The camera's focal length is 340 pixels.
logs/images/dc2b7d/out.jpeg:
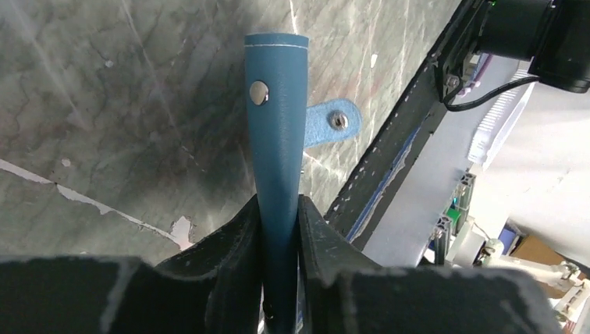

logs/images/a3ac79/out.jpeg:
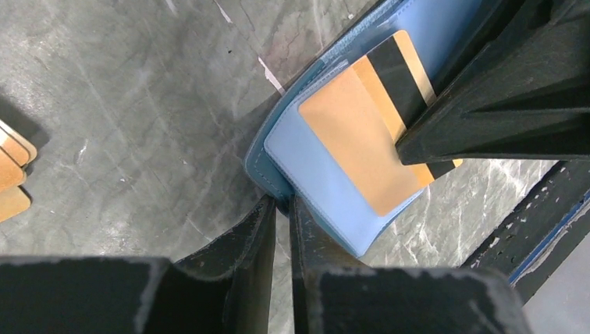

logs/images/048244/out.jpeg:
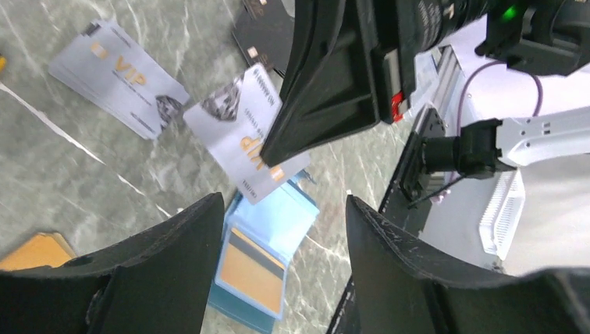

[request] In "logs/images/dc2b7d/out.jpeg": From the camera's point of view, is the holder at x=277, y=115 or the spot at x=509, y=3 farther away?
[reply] spot at x=509, y=3
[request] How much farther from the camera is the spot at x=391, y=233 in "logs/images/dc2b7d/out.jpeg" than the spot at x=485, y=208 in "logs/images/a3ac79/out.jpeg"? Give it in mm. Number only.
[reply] 227
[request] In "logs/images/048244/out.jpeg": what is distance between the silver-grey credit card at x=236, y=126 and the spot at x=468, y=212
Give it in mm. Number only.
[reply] 722
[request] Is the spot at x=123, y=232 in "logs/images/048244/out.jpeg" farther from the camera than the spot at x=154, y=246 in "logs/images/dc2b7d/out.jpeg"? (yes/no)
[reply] yes
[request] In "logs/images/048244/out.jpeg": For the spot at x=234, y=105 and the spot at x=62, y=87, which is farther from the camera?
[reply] spot at x=62, y=87
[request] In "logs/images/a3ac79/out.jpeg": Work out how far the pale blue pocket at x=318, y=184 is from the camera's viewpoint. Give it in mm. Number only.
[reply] 153
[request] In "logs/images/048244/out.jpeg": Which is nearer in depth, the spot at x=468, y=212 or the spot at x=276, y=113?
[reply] spot at x=276, y=113
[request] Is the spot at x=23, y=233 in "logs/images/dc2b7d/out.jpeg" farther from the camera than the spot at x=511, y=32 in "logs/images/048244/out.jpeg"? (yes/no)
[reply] no
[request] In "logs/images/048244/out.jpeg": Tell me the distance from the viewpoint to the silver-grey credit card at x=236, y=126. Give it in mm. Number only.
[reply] 202
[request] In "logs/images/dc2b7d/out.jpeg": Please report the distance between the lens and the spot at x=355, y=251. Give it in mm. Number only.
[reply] 86
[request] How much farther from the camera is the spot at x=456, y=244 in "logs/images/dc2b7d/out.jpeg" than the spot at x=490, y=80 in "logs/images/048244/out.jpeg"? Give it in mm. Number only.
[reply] 205
